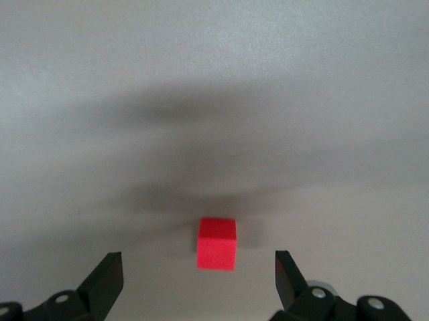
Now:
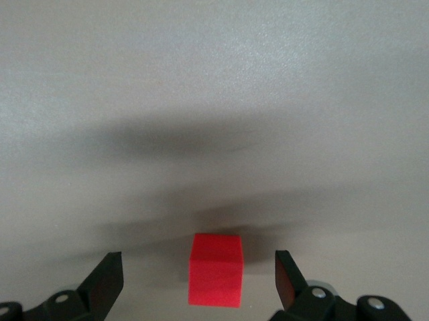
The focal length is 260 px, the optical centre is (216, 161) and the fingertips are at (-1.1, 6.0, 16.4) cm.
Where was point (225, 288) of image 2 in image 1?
[225, 258]
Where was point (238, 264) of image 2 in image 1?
[233, 240]
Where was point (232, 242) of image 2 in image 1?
[230, 224]
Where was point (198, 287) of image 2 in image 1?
[204, 258]
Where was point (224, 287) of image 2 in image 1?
[223, 257]
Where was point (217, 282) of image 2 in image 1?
[218, 254]
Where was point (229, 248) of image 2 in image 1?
[228, 228]
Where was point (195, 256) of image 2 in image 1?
[201, 235]
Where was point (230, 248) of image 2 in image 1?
[229, 228]
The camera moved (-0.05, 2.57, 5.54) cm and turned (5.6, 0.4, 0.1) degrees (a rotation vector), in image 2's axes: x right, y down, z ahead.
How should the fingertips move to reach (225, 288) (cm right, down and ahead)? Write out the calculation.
In image 1: (225, 258)
Lens distortion: small
With the camera's turn undone = (225, 258) rotated by (-5.6, -0.4, -0.1) degrees = (224, 288)
Disparity in x = 224 − 225 = -1 px, too small to triangulate
Estimated depth ≈ 16.7 cm
Right of the camera = (x − centre x) × depth ÷ focal length = (225 − 216) × 16.7 ÷ 260 = 0.6 cm
Down from the camera = (y − centre y) × depth ÷ focal length = (288 − 161) × 16.7 ÷ 260 = 8.2 cm
Offset = (right, down, depth) − fingertips = (0.6, 8.2, 16.7) − (-1.1, 6.0, 16.4) = (1.7, 2.2, 0.3) cm
Between the fingers? no
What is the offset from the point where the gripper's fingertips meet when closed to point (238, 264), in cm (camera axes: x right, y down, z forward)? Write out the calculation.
In image 1: (233, 240)
Lens distortion: small
With the camera's turn undone = (233, 240) rotated by (-5.6, -0.4, -0.1) degrees = (232, 269)
Disparity in x = 232 − 238 = -6 px, too small to triangulate
Estimated depth ≈ 16.3 cm
Right of the camera = (x − centre x) × depth ÷ focal length = (238 − 216) × 16.3 ÷ 260 = 1.4 cm
Down from the camera = (y − centre y) × depth ÷ focal length = (264 − 161) × 16.3 ÷ 260 = 6.5 cm
Offset = (right, down, depth) − fingertips = (1.4, 6.5, 16.3) − (-1.1, 6.0, 16.4) = (2.5, 0.5, -0.1) cm
Between the fingers? maybe
